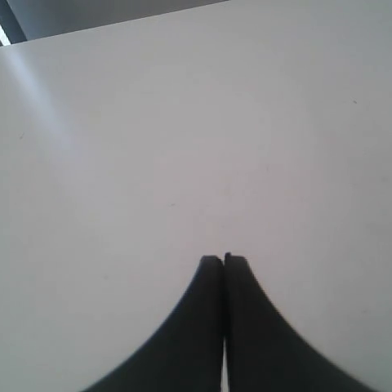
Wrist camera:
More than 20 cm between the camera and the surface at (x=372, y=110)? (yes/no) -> Yes.
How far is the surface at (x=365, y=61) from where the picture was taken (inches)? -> 17.1 in.
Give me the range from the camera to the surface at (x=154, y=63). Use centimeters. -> 55.3 cm.
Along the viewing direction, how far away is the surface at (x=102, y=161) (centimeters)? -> 40.6 cm.
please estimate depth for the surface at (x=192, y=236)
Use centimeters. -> 30.8 cm.
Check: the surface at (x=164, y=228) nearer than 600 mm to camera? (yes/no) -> Yes.
